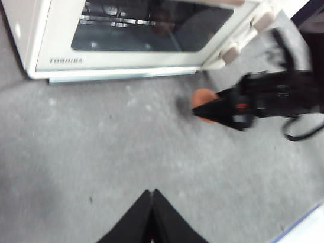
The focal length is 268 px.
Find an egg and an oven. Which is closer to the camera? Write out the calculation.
Egg: pixel (202, 98), depth ≈ 45.0 cm
Oven: pixel (65, 49), depth ≈ 31.0 cm
Comparison: 31.0 < 45.0
Closer: oven
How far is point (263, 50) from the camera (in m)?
0.75
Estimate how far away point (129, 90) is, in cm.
43.3
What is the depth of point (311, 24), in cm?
29.4
